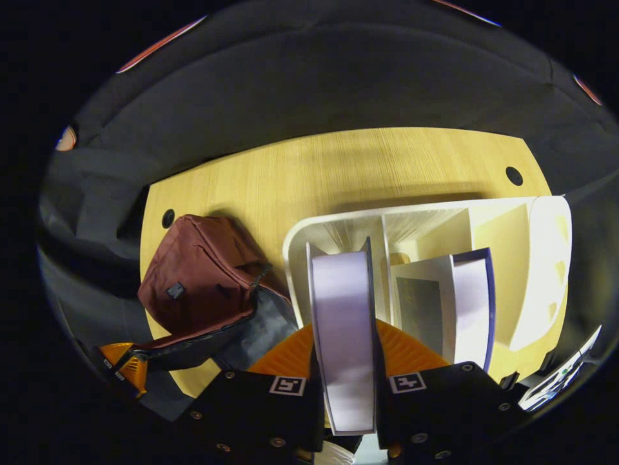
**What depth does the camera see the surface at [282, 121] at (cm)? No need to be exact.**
31 centimetres.

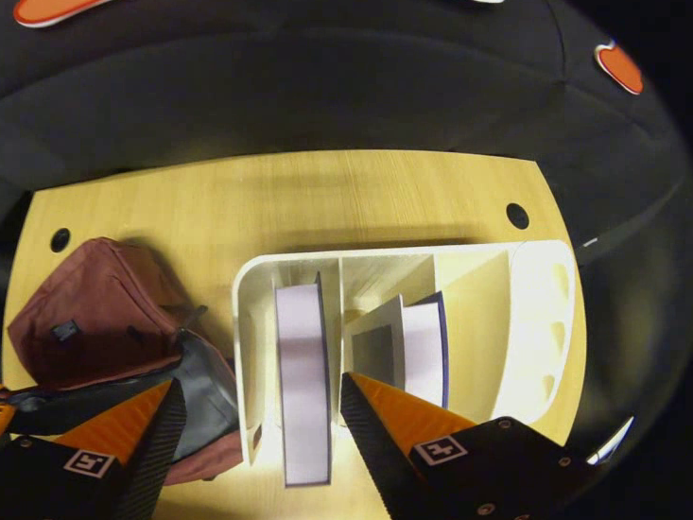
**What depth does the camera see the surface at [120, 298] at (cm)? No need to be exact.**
28 centimetres.

